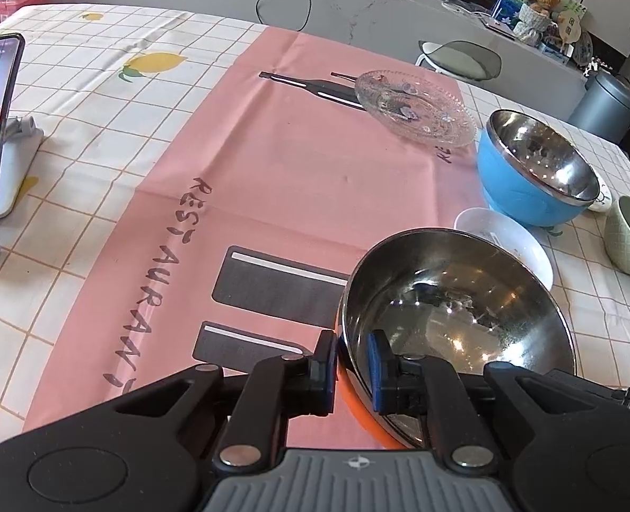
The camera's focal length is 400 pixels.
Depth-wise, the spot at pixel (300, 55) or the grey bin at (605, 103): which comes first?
spot at pixel (300, 55)

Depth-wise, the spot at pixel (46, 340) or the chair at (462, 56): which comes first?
spot at pixel (46, 340)

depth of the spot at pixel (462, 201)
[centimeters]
36.7

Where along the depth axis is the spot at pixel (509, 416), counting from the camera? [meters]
0.073

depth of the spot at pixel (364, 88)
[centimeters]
46.0

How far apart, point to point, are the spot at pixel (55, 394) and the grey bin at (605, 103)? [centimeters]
170.7

